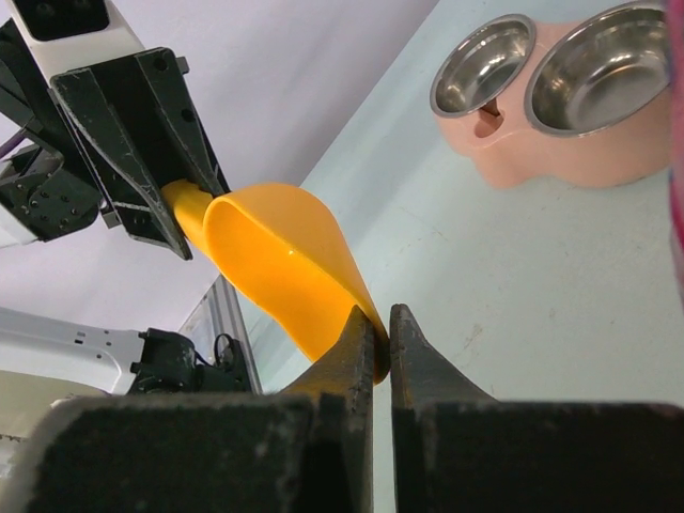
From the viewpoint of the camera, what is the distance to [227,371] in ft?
2.214

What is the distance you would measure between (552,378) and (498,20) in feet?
1.265

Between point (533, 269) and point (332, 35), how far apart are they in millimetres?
556

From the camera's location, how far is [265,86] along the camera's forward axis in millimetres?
765

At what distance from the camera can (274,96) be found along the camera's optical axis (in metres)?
0.778

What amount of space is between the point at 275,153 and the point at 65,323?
42.4 centimetres

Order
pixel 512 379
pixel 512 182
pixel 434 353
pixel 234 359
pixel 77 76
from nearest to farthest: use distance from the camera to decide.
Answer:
pixel 434 353, pixel 77 76, pixel 512 379, pixel 512 182, pixel 234 359

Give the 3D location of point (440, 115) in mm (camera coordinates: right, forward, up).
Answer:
(110, 500, 155)

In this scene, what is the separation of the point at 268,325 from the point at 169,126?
0.444 m

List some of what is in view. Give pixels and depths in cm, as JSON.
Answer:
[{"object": "twin-bowl feeder", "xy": [570, 155], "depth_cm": 36.7}]

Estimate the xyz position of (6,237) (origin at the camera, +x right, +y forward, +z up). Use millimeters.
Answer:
(-278, 408, 16)

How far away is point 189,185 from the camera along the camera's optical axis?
0.907ft

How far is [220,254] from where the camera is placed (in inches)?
7.97

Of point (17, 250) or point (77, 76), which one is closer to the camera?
point (77, 76)

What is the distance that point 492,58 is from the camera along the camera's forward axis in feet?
1.681

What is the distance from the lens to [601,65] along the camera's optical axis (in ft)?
1.316

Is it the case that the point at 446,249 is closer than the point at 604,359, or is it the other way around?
the point at 604,359

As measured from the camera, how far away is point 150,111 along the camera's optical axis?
0.933ft
